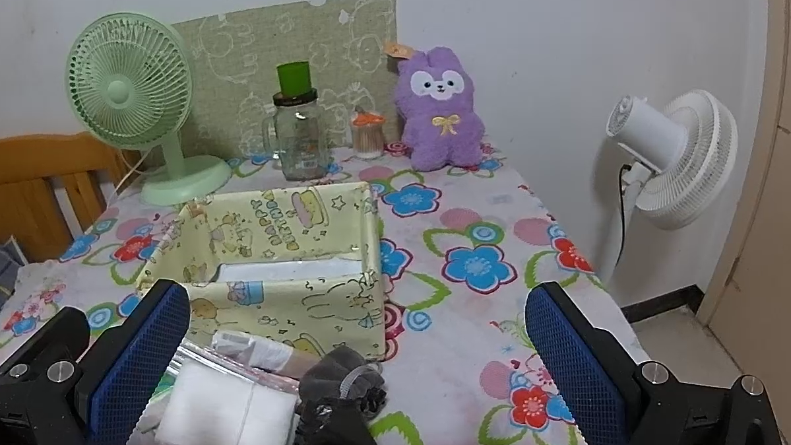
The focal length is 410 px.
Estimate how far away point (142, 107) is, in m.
0.529
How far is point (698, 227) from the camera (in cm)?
92.0
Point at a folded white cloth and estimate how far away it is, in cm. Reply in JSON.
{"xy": [228, 423], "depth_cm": 22.0}
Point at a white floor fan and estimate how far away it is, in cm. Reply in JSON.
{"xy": [670, 159], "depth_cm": 60.2}
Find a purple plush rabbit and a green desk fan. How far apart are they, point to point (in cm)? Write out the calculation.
Purple plush rabbit: at (439, 113), depth ≈ 64.1 cm
Green desk fan: at (136, 106), depth ≈ 52.4 cm
Gap in the image plane ≈ 45.3 cm
Depth gap = 64.1 - 52.4 = 11.7 cm
Distance = sqrt(gap in the image plane^2 + depth gap^2) = sqrt(45.3^2 + 11.7^2) = 46.8 cm
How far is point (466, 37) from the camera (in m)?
0.716
